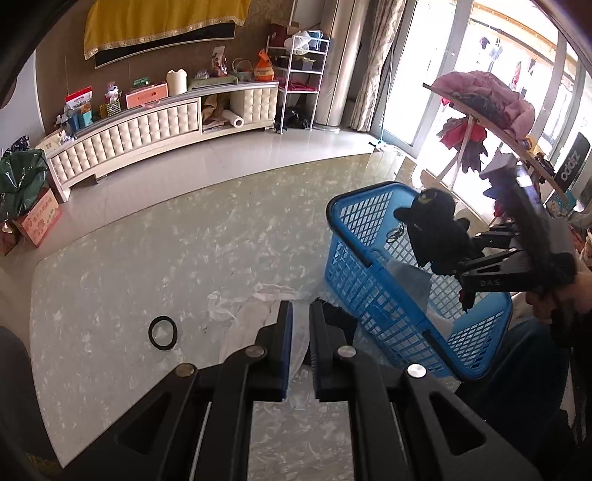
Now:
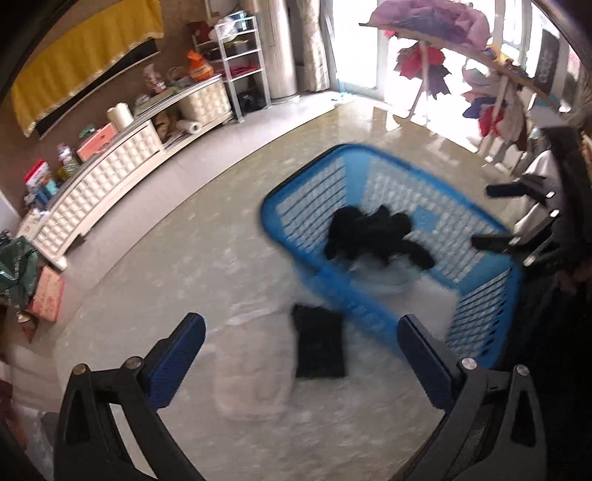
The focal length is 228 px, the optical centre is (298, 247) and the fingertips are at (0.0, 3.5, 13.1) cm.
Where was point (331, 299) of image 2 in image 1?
[350, 303]
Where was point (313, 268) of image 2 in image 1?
[366, 261]
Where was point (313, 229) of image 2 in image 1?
[362, 236]
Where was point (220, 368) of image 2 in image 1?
[231, 336]
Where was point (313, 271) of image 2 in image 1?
[366, 263]
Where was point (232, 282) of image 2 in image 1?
[261, 263]
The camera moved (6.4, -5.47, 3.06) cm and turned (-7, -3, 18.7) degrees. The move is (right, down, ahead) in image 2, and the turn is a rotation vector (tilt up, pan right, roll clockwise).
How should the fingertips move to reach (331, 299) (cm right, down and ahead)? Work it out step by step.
Match in image 1: (350, 303)
Lens distortion: small
Without the rotation = (350, 303) rotated by (7, 3, -18.7) degrees = (372, 254)
Shift in y = 254 − 299 = -45 px
Pixels from centre = 254 − 247 = 7 px
Depth = (focal length × move down − pixels from centre × move ahead) / shift = (228 × (-5.47) − 7 × 3.06) / (-45) = (-1247.16 − 21.42) / (-45) = -1268.58 / (-45) = 28.2 cm
Right of the camera = (x − centre x) × depth / focal length = (331 − 298) × 28.2 / 228 = 4.1 cm
Down from the camera = (y − centre y) × depth / focal length = (299 − 247) × 28.2 / 228 = 6.4 cm
Offset = (right, down, depth) − fingertips = (4.1, 6.4, 28.2) − (0.0, 3.5, 13.1) = (4.1, 2.9, 15.1) cm
Between the fingers? no
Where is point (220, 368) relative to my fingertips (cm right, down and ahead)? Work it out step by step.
Match in image 1: (231, 336)
Lens distortion: too large to triangulate
Depth by eye ≈ 25.8 cm
Right of the camera ≈ -10.3 cm
Down from the camera ≈ 15.9 cm
Offset = (right, down, depth) − fingertips = (-10.3, 15.9, 25.8) − (0.0, 3.5, 13.1) = (-10.3, 12.4, 12.7) cm
Between the fingers? no
